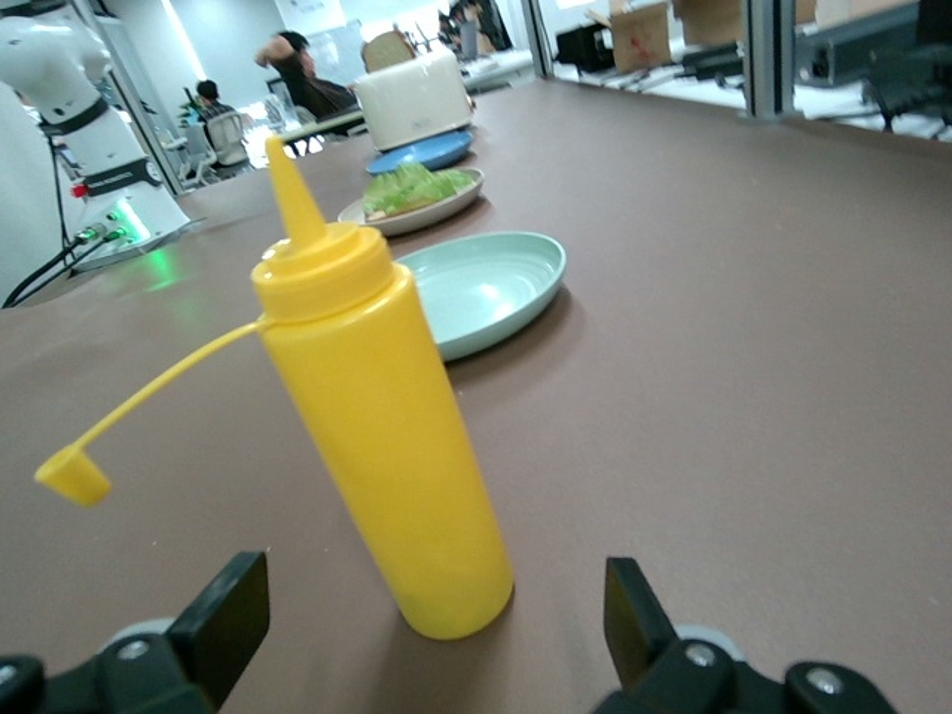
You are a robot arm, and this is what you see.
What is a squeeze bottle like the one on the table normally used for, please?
Dispensing sauces or condiments.

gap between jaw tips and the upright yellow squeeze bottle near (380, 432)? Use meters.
Looks like 0.043 m.

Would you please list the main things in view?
I can see a yellow squeeze bottle, several plates, lettuce, a white toaster, a white robot arm, black gripper fingers, a brown table, cardboard boxes, chairs and people.

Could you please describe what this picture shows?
A yellow squeeze bottle stands on a brown table in front of a gripper, with plates, some lettuce, a white toaster and a robot arm behind it, and people in an office in the background.

